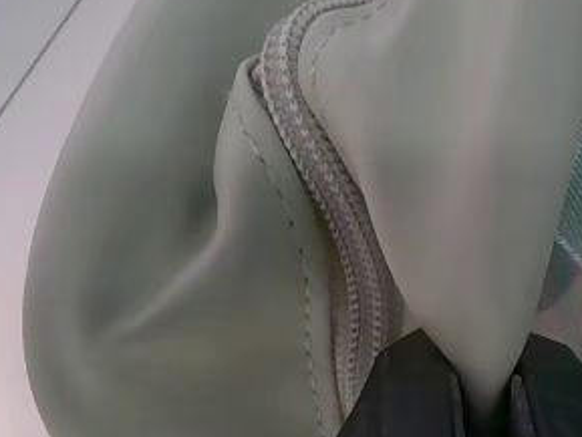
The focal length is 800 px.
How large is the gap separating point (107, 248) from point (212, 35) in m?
0.032

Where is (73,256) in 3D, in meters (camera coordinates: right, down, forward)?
(-0.026, 0.005, 0.101)

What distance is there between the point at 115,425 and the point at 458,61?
0.064m

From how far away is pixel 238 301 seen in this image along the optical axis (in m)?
0.097

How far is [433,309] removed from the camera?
0.263 feet

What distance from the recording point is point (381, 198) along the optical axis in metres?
0.085

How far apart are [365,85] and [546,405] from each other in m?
0.039

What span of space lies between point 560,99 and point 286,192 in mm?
32

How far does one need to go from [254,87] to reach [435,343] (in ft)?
0.127

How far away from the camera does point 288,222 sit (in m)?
0.094

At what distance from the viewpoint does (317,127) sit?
0.094 meters

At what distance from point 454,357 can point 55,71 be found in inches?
11.90

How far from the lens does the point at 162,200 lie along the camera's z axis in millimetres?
103

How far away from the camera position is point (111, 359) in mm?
100

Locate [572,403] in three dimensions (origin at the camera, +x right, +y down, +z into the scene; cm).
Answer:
(2.6, 1.7, 7.1)

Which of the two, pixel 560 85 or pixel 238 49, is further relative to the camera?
pixel 238 49

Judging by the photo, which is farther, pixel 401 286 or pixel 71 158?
pixel 71 158

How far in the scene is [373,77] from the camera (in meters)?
0.088

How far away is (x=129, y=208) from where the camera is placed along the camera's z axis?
0.102 meters

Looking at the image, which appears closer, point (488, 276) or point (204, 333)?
point (488, 276)

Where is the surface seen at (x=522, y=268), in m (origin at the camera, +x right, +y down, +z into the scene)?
(0.023, 0.005, 0.076)
